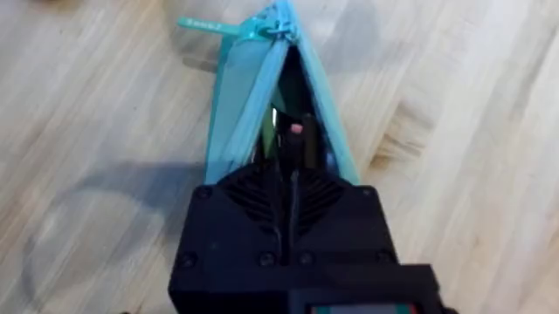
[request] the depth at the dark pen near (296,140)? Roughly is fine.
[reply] 7 in
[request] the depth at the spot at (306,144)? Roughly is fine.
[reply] 7 in
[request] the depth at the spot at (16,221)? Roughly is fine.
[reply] 9 in
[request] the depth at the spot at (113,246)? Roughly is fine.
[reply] 10 in
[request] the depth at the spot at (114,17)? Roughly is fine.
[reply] 10 in
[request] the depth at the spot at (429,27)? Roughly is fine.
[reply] 13 in
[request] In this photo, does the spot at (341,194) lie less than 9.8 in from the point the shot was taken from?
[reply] yes
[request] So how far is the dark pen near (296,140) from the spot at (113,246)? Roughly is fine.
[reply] 7 in
